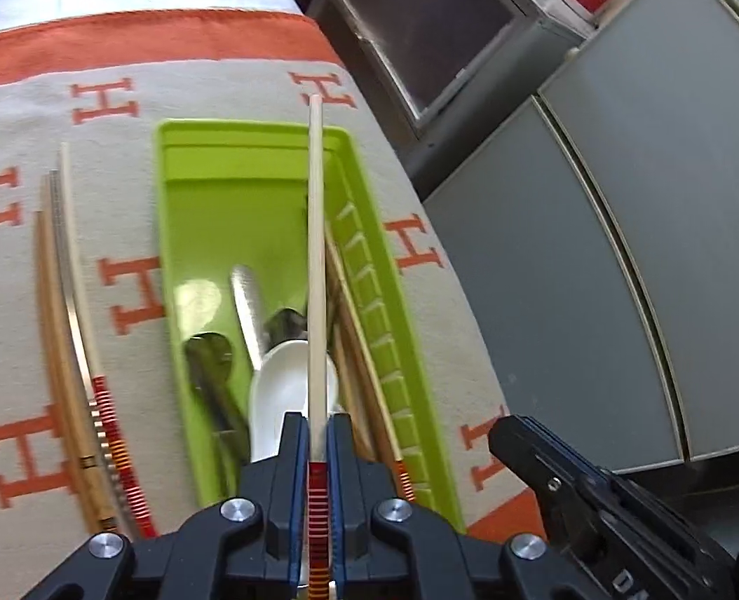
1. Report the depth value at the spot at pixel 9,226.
It's roughly 176 millimeters from the lens.
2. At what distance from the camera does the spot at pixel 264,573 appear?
Its depth is about 66 millimeters.
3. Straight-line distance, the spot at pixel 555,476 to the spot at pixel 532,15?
~610 millimeters
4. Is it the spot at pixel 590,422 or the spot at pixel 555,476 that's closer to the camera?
Pretty sure it's the spot at pixel 555,476.
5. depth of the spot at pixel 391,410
Somewhere near 228 millimeters.
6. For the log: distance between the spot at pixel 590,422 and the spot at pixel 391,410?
Around 474 millimeters.
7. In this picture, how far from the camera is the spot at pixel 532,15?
The spot at pixel 532,15 sits about 488 millimeters away.
